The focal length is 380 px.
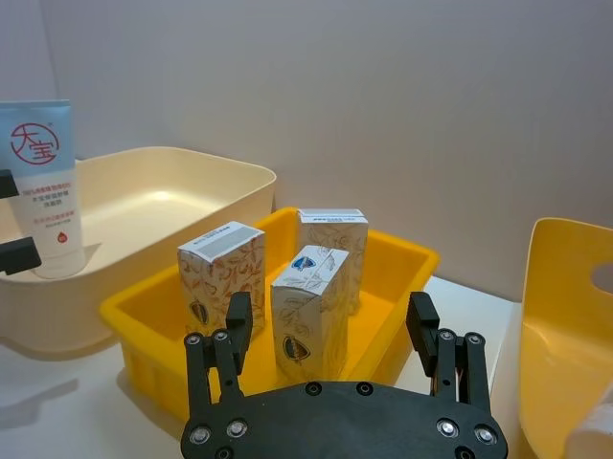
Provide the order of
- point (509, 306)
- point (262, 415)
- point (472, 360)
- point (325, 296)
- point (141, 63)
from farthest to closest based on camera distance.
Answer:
point (141, 63)
point (509, 306)
point (325, 296)
point (472, 360)
point (262, 415)

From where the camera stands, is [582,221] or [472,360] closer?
[472,360]

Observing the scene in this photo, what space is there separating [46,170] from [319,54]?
315 mm

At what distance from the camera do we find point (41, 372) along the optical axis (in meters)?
0.286

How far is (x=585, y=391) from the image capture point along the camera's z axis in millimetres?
316

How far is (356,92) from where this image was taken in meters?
0.436

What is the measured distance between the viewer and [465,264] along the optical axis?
0.444m

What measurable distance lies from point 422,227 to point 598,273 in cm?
17.6

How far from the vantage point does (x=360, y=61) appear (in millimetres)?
421

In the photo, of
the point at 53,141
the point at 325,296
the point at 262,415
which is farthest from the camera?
the point at 53,141

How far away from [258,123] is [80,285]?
32.6 cm

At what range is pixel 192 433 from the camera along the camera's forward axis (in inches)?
4.28

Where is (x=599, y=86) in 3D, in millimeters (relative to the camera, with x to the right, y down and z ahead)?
(254, -125, 326)

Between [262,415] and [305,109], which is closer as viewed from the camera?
[262,415]

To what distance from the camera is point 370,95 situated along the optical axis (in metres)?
0.429

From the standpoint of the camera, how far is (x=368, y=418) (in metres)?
0.110

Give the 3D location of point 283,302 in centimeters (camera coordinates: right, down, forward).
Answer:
(-1.5, 4.7, 23.9)

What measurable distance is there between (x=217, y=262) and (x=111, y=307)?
7.7 cm

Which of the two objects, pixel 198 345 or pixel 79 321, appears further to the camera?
pixel 79 321

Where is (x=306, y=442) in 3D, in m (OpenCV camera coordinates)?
(-0.001, 0.060, 0.105)

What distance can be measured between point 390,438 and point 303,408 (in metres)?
0.027

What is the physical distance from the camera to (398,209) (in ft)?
1.518
